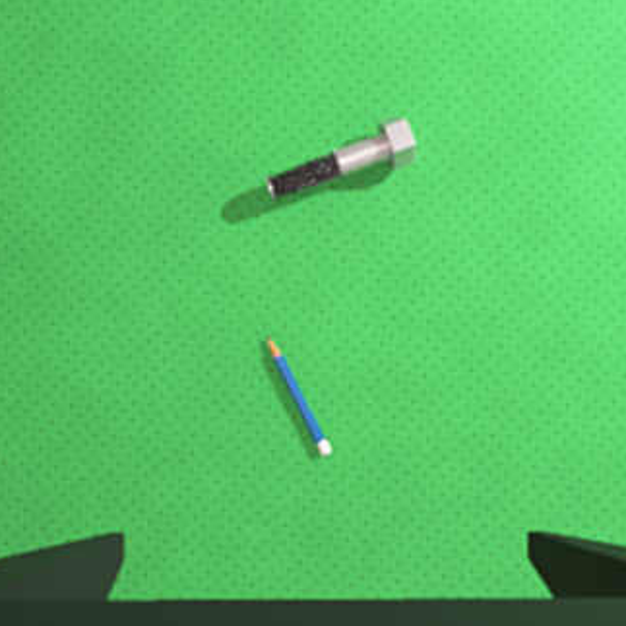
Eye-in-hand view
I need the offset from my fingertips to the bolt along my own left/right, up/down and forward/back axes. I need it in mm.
Right: 33 mm, up: 166 mm and forward: 236 mm.
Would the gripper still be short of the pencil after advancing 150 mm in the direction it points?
Yes.
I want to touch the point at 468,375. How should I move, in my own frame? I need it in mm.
Right: 121 mm, up: 18 mm and forward: 261 mm.
